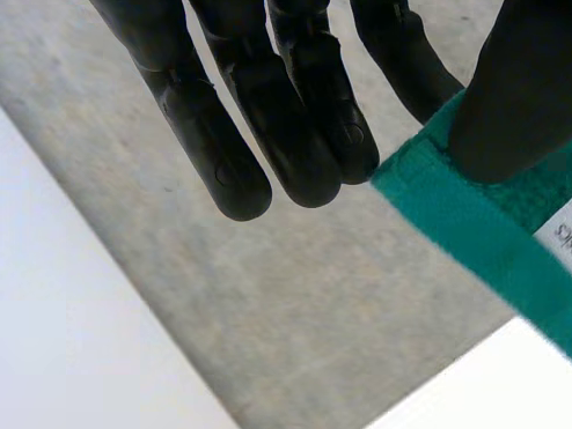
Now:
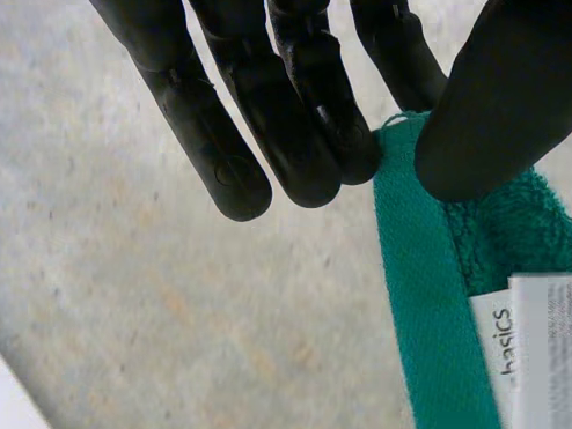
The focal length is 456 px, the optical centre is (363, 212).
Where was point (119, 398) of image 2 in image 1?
[118, 179]
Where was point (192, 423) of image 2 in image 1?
[186, 210]
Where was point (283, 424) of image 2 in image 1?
[270, 220]
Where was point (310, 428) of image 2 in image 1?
[295, 226]
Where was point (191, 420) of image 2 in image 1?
[185, 206]
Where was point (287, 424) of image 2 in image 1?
[274, 221]
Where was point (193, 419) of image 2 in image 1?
[187, 206]
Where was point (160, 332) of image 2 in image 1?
[156, 122]
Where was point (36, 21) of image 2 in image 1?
out of view
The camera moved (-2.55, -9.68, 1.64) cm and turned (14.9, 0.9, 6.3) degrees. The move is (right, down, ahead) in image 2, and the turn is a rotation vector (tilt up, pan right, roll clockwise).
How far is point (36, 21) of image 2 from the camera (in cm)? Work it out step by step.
Same point in image 1: out of view, so can't triangulate
Depth by eye ≈ 71.4 cm
